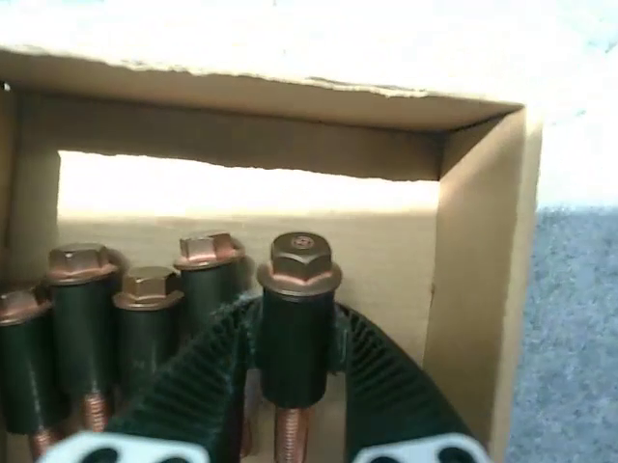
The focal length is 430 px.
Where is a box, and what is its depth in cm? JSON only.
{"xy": [126, 158], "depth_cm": 14.3}
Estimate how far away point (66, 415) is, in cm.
13.9
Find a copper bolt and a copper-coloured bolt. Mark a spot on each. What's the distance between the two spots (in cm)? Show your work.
Copper bolt: at (291, 420), depth ≈ 12.1 cm
Copper-coloured bolt: at (209, 248), depth ≈ 12.9 cm
Difference across the image ≈ 5.4 cm
Depth difference = 12.9 − 12.1 = 0.8 cm
Distance = √(difference across the image² + depth difference²) = √(5.4² + 0.8²) = 5.5 cm
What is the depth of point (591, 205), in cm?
15.8
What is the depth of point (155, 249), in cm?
14.6
